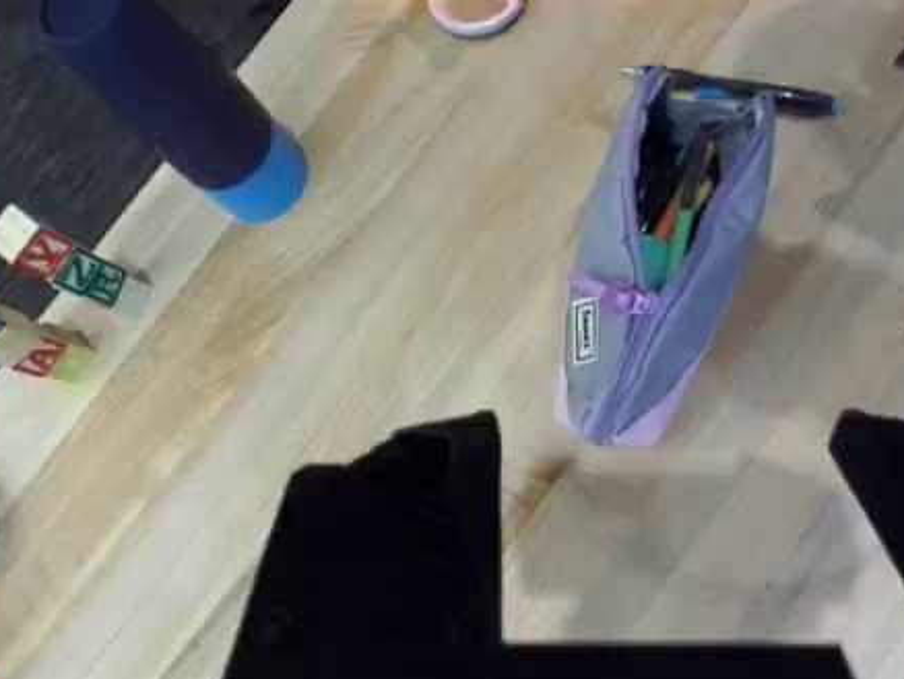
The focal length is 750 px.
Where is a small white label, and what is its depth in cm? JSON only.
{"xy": [587, 306], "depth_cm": 44.7}
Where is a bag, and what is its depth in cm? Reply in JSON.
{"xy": [640, 327], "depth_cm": 40.5}
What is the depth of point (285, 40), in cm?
60.5
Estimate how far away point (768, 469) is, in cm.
46.4
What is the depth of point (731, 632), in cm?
44.9
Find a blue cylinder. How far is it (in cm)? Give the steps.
Pixel: (145, 65)
Opposite edges: (138, 134), (211, 55)
Span in pixels = √((211 - 138)² + (134 - 55)²) = 108 px
Real span ≈ 6.5 cm
Distance from the camera = focal length · real span / span in pixels = 750 · 6.5 / 108 = 45.1 cm
